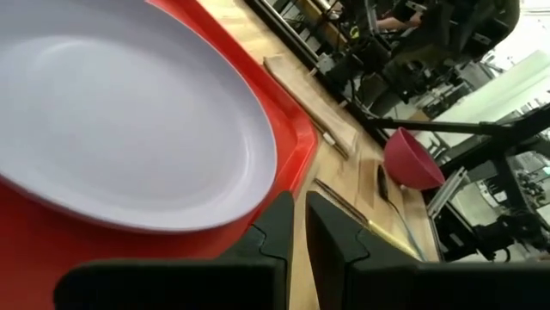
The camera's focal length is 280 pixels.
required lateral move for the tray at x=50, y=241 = Left.
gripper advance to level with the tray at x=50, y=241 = 2.8 cm.
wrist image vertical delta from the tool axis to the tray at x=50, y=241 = 3.9 cm down.
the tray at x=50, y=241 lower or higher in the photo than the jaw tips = Lower.
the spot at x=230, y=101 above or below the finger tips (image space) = Above.
